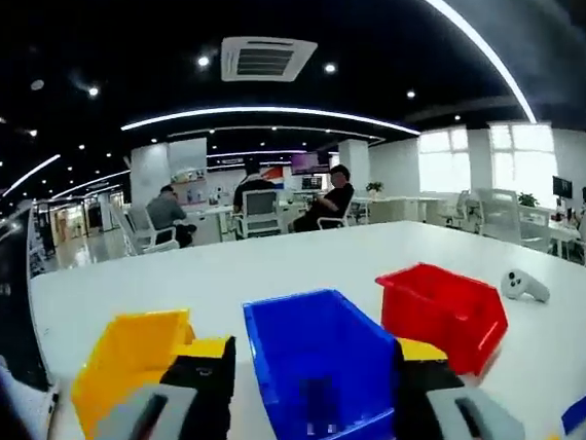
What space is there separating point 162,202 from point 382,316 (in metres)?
2.779

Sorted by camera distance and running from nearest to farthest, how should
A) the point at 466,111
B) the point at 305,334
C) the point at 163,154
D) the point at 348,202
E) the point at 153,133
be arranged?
the point at 305,334, the point at 348,202, the point at 466,111, the point at 153,133, the point at 163,154

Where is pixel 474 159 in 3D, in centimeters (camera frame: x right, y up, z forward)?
(386.7, 145.4, 335.3)

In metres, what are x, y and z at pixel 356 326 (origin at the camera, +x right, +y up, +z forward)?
(0.061, -0.103, 0.187)

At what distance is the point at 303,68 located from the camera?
2504mm

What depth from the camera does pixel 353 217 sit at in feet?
14.675

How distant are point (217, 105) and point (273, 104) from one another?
101.2 centimetres

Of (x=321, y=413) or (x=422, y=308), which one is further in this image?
(x=422, y=308)

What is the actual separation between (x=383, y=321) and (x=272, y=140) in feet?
18.821

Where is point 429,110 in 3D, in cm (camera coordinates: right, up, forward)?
(277.0, 240.3, 347.4)

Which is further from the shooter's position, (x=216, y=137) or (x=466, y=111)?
(x=216, y=137)

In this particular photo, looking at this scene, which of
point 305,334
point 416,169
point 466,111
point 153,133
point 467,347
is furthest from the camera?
point 416,169

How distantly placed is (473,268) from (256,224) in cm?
237.3

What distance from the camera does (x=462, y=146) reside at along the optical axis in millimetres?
3602

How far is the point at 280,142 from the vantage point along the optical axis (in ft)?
18.311

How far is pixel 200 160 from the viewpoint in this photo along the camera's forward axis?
3.606 metres

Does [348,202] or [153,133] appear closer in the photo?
[348,202]

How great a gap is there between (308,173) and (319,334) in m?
3.142

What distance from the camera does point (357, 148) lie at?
18.584 ft

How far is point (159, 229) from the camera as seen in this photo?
2293mm

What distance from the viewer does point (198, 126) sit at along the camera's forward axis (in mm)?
4191

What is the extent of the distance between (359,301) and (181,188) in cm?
379.8

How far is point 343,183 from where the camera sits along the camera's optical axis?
2.384 m
